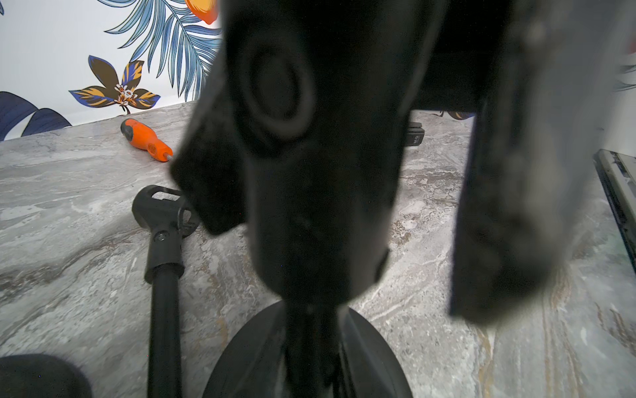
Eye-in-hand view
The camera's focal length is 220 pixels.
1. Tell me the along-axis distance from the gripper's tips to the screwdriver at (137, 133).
9.5 in
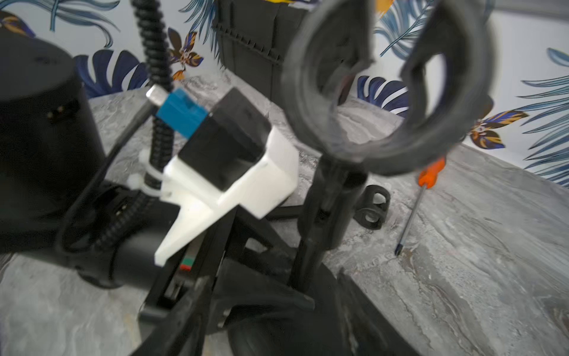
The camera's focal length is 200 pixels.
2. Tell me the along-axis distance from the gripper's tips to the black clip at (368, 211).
5.8 in
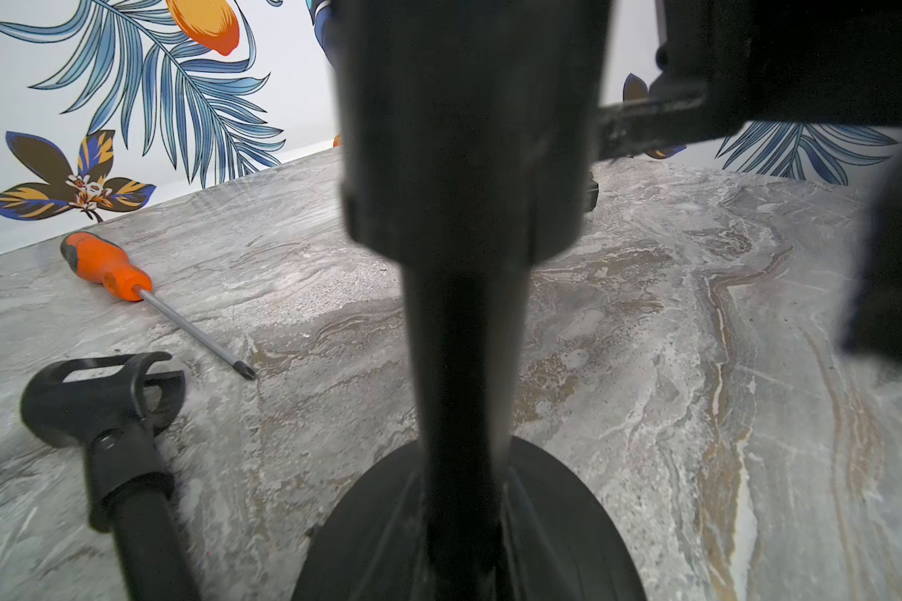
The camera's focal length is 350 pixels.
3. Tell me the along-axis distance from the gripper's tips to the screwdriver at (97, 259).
7.2 in
